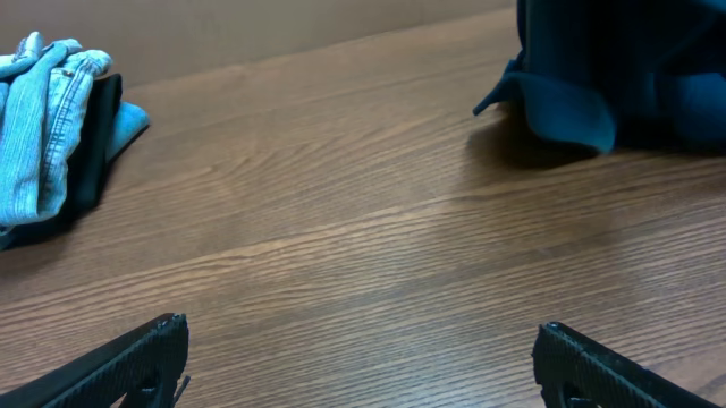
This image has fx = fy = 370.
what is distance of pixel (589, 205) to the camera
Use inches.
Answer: 11.3 in
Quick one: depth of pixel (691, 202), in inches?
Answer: 10.9 in
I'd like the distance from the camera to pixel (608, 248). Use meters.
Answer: 0.258 m
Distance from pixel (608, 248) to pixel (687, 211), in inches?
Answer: 3.0 in
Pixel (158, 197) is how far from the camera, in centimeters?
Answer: 35.9 cm
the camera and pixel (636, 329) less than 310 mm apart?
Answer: Yes
